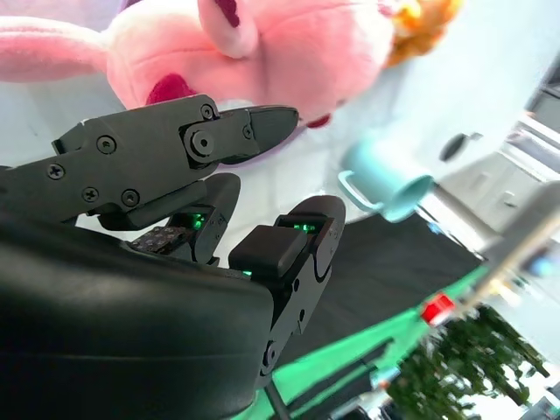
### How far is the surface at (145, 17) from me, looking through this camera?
~6.6 inches.

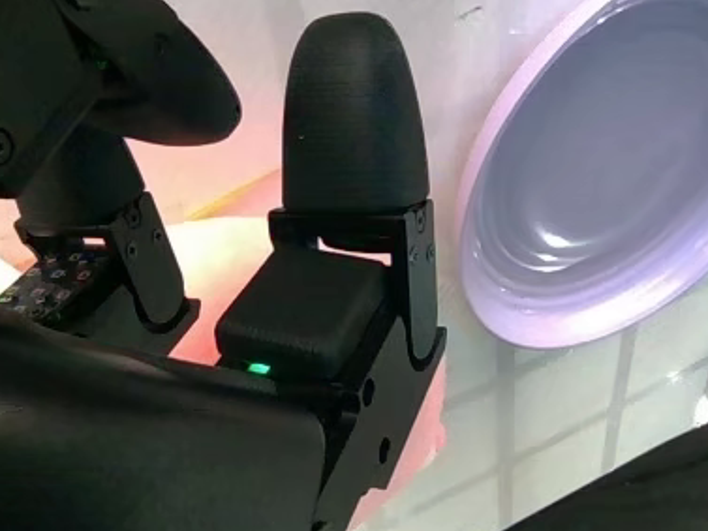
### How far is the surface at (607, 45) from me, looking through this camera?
~11.9 inches.

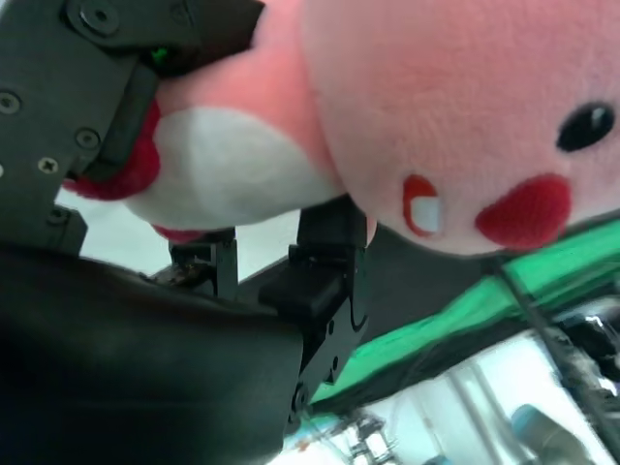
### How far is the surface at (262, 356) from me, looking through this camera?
~3.0 inches.

